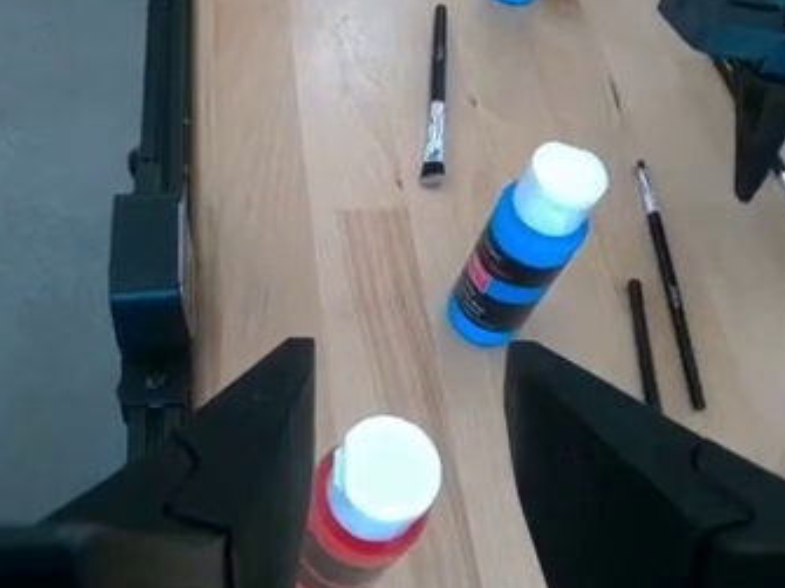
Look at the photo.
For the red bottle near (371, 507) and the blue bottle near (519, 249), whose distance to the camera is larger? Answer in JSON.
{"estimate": "blue bottle"}
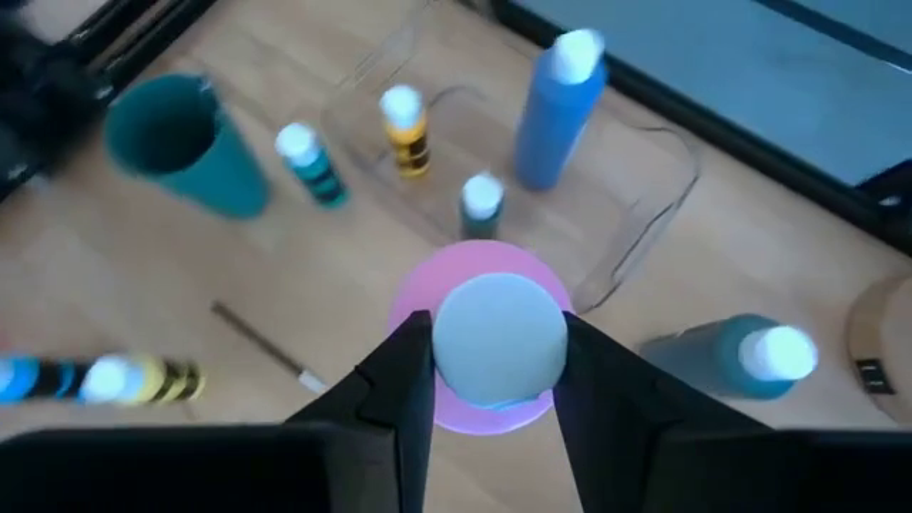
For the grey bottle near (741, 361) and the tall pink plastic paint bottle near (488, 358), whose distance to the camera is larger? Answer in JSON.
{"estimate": "grey bottle"}
